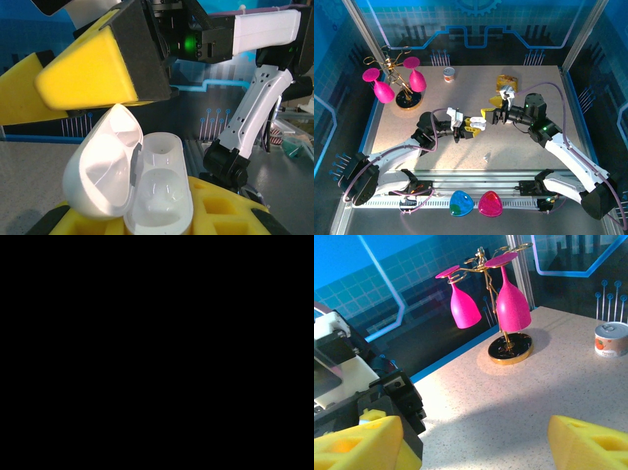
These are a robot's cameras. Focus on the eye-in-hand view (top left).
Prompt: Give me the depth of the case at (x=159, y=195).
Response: About 65 mm.

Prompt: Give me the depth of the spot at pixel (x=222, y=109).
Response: About 711 mm.

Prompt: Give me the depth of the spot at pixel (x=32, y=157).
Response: About 593 mm.

